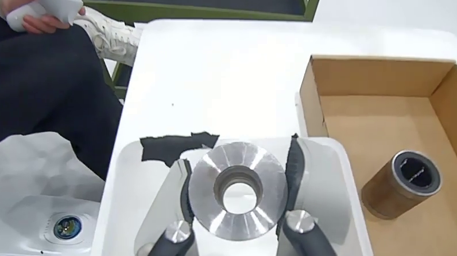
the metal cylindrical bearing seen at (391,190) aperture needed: 4.8 centimetres
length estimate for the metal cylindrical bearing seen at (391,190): 8.2 centimetres
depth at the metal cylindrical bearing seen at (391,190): 26.8 centimetres
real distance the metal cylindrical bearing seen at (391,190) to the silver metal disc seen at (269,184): 20.5 centimetres
